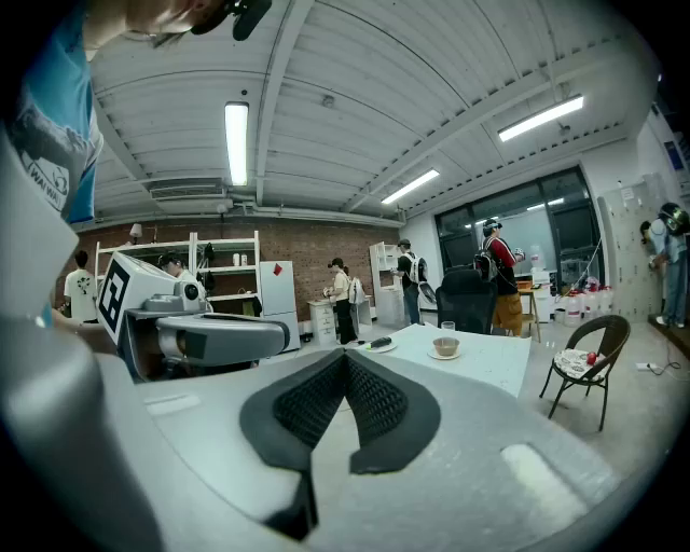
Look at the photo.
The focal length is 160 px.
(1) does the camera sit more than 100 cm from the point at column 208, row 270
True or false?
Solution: true
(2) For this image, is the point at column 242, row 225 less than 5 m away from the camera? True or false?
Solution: true
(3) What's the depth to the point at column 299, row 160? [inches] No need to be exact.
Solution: 81
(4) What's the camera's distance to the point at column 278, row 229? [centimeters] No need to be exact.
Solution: 316
